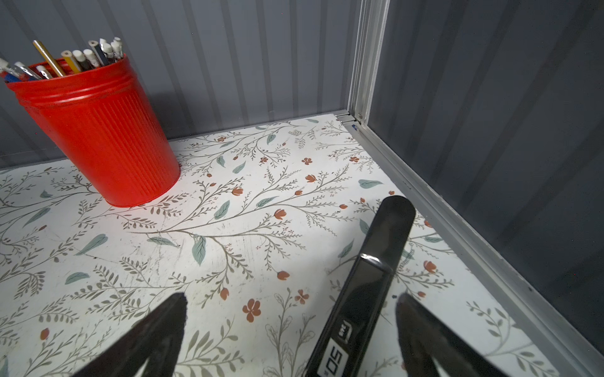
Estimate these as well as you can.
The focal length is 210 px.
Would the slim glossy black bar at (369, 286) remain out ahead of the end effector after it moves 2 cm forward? yes
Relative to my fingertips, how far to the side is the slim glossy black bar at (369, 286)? 5.6 cm to the right
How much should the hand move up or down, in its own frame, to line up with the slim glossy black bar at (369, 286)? 4.0 cm down
